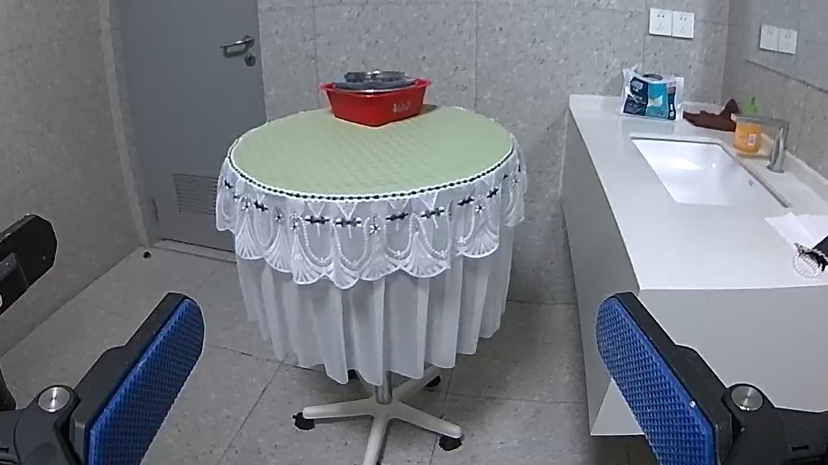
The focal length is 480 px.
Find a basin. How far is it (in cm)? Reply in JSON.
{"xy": [376, 102], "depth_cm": 101.7}
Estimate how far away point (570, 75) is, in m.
1.52
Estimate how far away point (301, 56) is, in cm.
172.9
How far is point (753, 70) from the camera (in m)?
1.16
